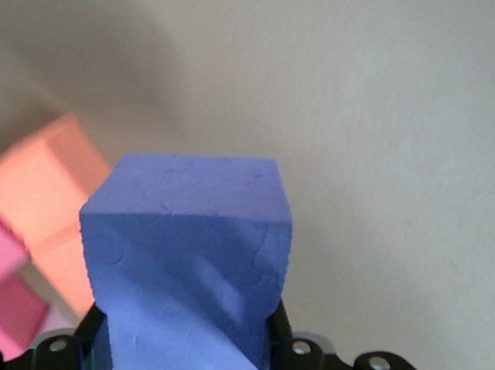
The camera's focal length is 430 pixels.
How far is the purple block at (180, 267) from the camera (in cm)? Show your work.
Actual size: about 5.9 cm
Opposite edges: (88, 264), (285, 271)
Size in pixels = sqrt((285 - 88)^2 + (271 - 264)^2) = 197 px
Depth = focal length * actual size / size in pixels = 430 * 5.9 / 197 = 12.9 cm
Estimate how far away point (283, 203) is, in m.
0.132
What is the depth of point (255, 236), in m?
0.121
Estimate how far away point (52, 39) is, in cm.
29.6
